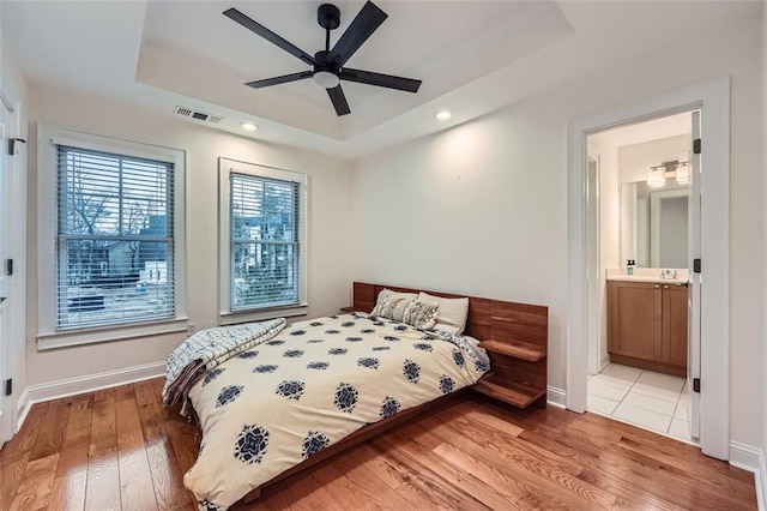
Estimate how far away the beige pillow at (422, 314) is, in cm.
319.9
